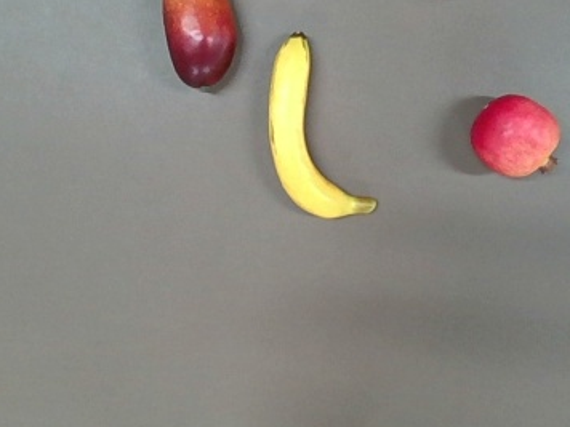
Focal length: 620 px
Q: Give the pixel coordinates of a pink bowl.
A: I can't see the pink bowl here.
Q: What's the range from the camera to point (231, 408) (meters)? Tell me briefly.
A: 0.697 m.
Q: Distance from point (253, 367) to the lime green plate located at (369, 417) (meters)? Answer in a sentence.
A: No lime green plate in view, so I can't say.
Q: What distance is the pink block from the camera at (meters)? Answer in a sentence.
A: I don't see any pink block in this image.
Q: Let me check the distance from point (404, 402) to point (7, 320). Measure in meters. Tell me briefly.
A: Looks like 0.455 m.
Q: What's the distance to the banana from the camera position (meters)? Tell me briefly.
A: Around 0.619 m.
